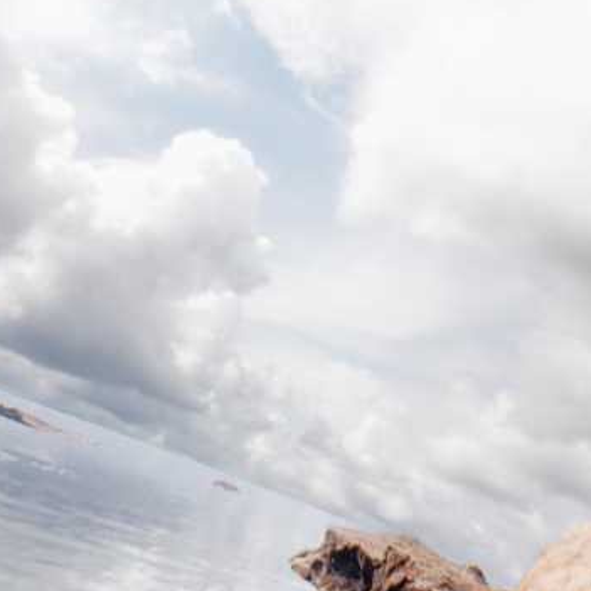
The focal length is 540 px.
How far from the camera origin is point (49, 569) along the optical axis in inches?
3138

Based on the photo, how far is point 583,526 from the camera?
156 feet

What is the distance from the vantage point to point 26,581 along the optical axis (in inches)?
2852

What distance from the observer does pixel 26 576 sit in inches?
2918

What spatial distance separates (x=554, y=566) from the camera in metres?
45.8
